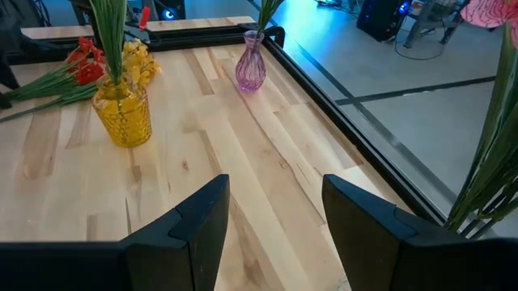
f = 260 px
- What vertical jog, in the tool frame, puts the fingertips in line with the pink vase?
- Up: 1.0 cm.
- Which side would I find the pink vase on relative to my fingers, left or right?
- Left.
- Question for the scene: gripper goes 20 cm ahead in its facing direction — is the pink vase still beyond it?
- Yes.
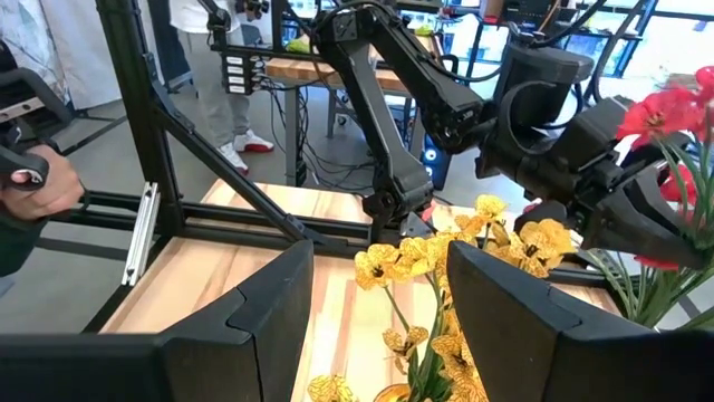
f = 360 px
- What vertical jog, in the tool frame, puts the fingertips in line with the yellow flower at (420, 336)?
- Down: 9.2 cm.
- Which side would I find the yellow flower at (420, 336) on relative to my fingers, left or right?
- Right.
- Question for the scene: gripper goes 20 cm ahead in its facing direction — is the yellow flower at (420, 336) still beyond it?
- No.
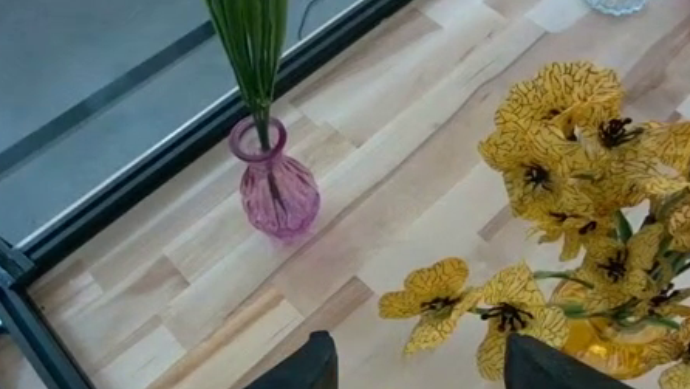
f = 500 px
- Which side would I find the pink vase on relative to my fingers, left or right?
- Left.
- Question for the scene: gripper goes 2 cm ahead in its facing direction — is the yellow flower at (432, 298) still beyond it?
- Yes.
